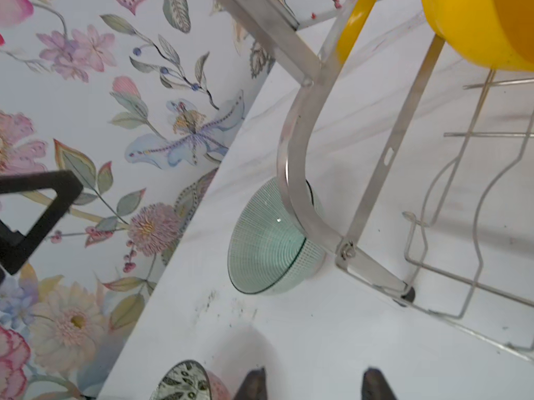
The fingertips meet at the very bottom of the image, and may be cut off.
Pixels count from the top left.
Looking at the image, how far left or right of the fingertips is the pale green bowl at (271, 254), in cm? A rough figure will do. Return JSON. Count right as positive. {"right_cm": -4}
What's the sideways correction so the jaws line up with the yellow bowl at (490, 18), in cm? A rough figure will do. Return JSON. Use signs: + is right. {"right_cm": 9}
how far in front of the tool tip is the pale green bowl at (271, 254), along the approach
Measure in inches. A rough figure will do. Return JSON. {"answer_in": 9}
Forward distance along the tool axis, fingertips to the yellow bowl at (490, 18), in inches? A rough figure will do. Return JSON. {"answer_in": 5}
